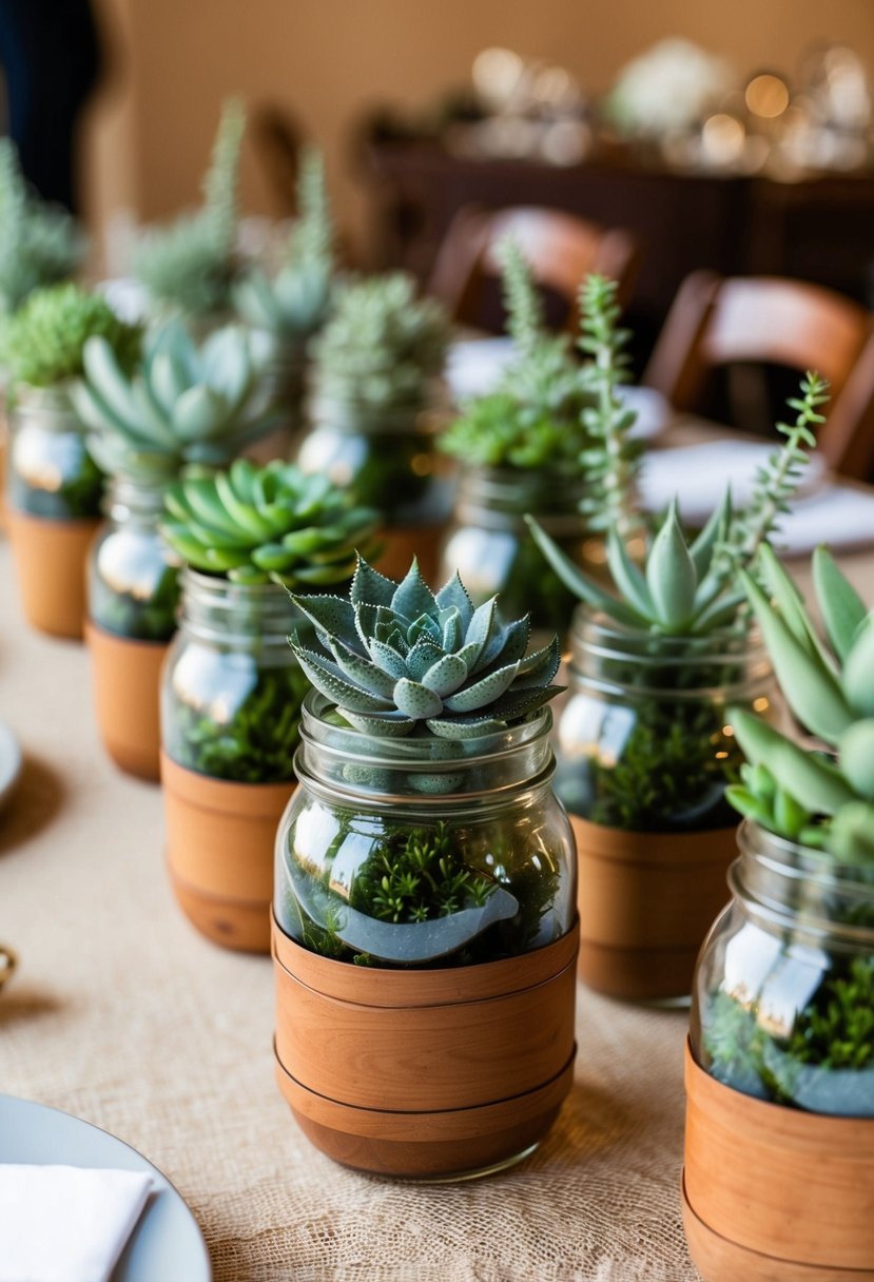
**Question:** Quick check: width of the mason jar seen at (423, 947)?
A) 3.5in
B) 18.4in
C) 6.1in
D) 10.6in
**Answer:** A

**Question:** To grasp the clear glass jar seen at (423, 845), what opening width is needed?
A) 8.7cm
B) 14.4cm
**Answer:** A

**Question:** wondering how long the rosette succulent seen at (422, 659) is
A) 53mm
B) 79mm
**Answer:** B

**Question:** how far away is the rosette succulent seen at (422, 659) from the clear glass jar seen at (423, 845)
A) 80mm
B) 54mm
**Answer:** B

